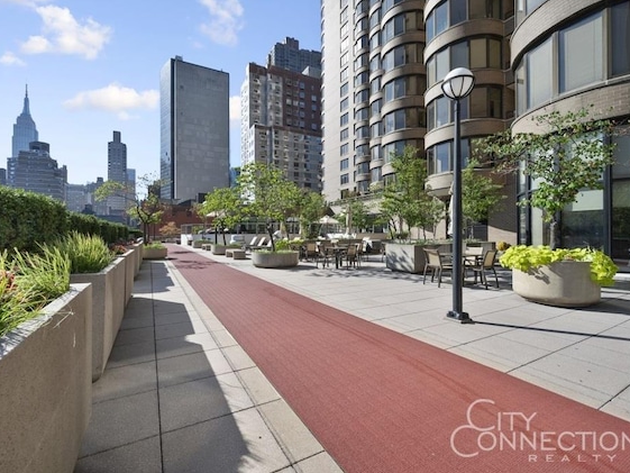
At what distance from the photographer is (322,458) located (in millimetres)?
2706

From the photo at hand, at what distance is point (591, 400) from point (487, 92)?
24.7m

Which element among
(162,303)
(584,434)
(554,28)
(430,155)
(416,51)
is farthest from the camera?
(416,51)

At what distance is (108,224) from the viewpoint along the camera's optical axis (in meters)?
16.0

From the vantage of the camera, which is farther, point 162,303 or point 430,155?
point 430,155

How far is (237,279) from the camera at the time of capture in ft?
41.2

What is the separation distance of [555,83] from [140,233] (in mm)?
41865

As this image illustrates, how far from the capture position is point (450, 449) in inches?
111

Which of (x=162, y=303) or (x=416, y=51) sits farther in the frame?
(x=416, y=51)

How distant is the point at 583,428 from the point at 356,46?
63.9 meters

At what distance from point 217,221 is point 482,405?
76.6 ft

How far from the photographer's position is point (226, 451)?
2792mm

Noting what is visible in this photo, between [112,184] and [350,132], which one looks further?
[350,132]

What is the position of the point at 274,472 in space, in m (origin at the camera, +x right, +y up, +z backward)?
(-0.30, -1.74, -2.57)

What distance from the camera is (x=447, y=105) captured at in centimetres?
2400

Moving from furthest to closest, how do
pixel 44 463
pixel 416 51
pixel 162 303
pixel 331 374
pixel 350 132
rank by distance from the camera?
pixel 350 132, pixel 416 51, pixel 162 303, pixel 331 374, pixel 44 463

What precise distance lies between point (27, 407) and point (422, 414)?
9.95ft

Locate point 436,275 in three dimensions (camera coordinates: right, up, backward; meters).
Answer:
(4.39, -1.43, -12.68)

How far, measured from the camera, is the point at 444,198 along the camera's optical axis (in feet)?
88.6

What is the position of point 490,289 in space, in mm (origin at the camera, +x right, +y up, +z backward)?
(4865, -1470, -9749)

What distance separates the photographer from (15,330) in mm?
1822

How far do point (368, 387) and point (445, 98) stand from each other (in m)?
25.1

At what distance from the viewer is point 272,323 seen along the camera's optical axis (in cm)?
654
